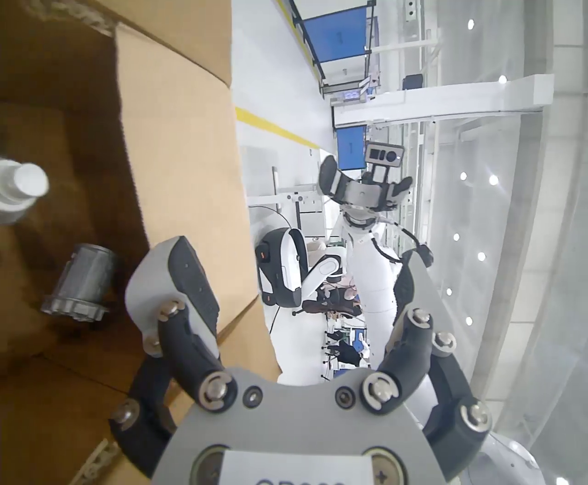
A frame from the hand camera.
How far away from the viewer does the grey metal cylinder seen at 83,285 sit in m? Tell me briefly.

0.19 meters, roughly.

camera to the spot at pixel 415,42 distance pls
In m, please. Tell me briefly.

4.97 meters, roughly.

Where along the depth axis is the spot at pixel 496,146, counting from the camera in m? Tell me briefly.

About 5.65 meters.

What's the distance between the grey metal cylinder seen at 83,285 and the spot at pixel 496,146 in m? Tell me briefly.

Close to 8.25 meters.

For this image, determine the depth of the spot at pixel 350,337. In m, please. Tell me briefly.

It's about 5.59 meters away.

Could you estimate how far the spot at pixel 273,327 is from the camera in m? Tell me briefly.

The depth is 2.45 meters.

